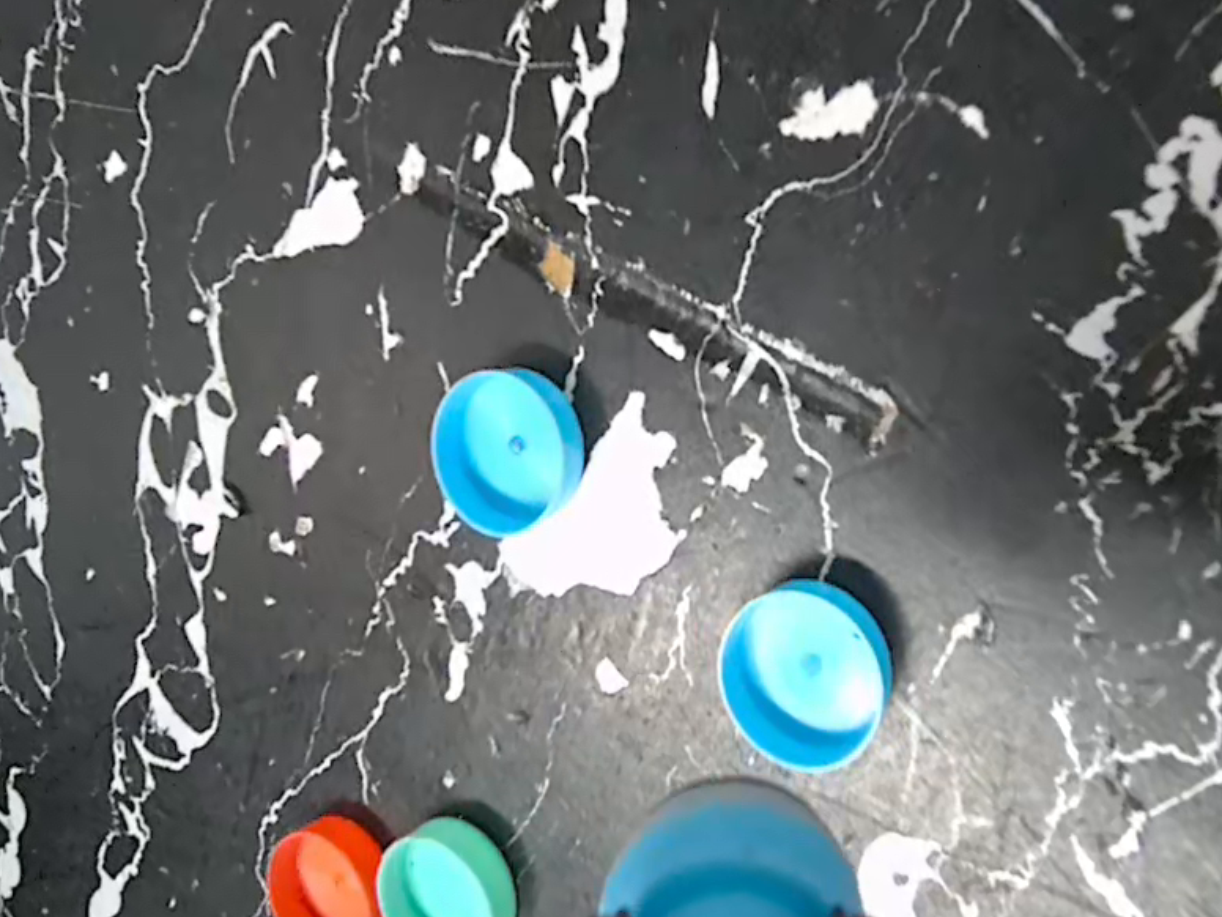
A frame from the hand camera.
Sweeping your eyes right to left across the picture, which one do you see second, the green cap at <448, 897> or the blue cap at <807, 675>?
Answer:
the green cap
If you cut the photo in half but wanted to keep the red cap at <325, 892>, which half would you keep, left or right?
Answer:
left
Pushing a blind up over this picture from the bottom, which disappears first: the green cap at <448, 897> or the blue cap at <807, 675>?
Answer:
the green cap
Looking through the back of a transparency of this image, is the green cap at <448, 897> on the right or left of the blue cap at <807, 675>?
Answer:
right
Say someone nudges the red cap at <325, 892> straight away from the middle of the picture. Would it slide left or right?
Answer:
left
